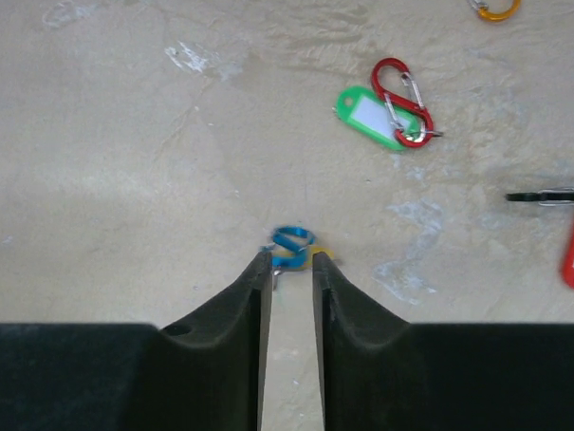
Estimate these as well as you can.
distance camera to the point at (137, 413) - 4 cm.
camera-to-point at (434, 241) distance - 21 cm.
measured depth of the point at (530, 115) - 20 cm.
farther item, the point at (232, 240) vs the point at (483, 399) - The point at (232, 240).
